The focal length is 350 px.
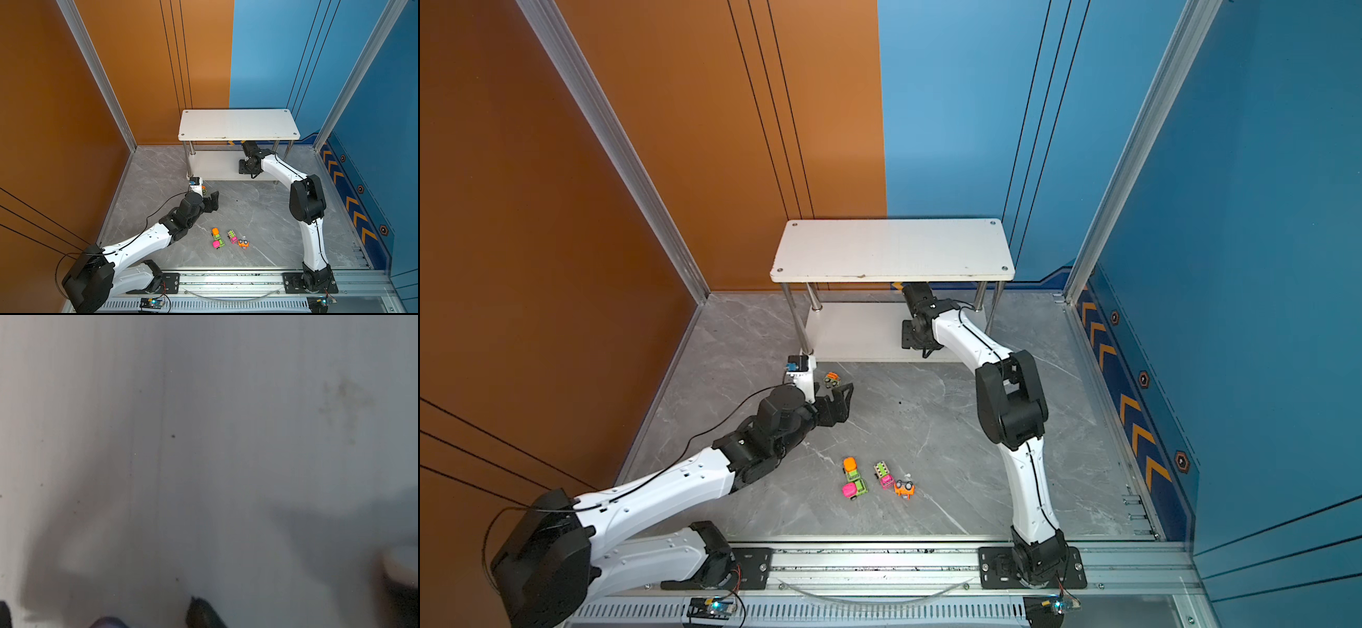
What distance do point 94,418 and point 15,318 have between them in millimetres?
37

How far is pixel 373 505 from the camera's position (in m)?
0.11

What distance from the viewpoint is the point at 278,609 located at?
0.367 feet

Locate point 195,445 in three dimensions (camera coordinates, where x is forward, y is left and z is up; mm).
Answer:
(103, 4, 7)

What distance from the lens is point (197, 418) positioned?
0.10 metres

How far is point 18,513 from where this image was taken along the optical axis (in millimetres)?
95

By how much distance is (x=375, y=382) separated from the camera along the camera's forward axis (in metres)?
0.11

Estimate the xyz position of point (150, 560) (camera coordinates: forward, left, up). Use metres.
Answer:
(0.104, 0.018, -0.024)

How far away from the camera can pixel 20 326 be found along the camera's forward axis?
3.49 inches

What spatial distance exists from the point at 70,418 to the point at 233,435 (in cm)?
4.7

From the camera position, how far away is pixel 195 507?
0.10 metres

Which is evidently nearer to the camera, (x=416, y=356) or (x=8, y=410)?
(x=8, y=410)

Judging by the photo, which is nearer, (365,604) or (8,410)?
(8,410)

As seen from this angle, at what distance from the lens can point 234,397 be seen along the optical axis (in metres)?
0.10

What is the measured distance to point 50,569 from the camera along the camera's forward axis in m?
0.10

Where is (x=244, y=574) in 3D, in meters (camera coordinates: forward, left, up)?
(0.109, -0.008, -0.026)

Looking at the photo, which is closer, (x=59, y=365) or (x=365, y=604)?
(x=59, y=365)

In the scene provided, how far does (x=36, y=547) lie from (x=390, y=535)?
0.10 meters

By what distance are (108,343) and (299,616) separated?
89mm

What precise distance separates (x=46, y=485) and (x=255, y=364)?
0.226ft

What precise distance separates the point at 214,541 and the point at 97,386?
0.175 feet
